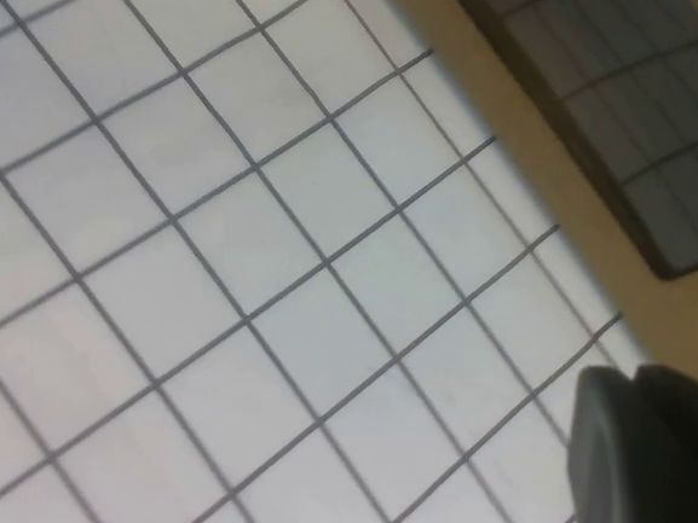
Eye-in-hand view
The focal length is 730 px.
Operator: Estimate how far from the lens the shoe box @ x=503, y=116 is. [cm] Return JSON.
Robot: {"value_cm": 31.6}
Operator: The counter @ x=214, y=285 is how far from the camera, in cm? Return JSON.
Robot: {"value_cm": 28.1}
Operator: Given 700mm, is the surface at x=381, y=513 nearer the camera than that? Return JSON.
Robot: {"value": true}
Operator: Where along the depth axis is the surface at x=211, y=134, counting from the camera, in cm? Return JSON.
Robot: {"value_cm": 29.7}
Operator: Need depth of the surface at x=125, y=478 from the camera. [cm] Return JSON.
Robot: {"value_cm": 25.3}
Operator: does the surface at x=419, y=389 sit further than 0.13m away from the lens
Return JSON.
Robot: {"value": true}
